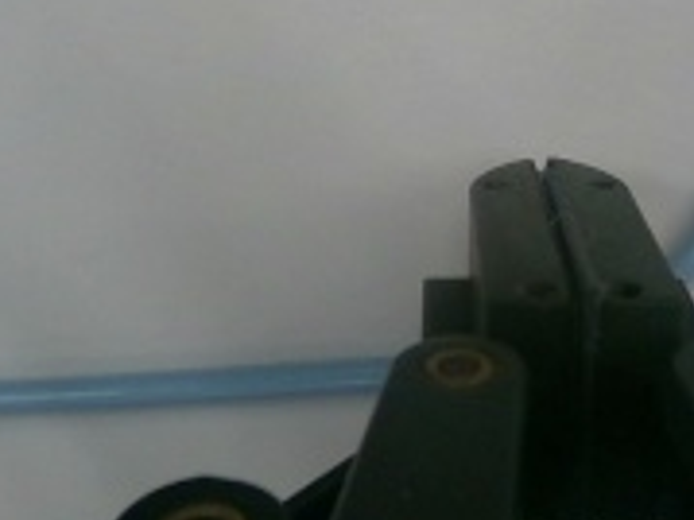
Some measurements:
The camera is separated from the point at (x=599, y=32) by 10.9 centimeters.
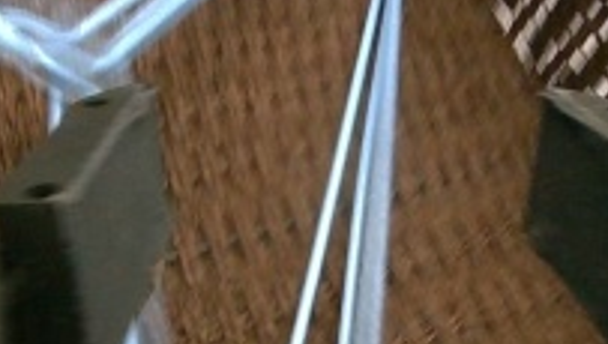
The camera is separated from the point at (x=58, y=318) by 7.8 centimeters.
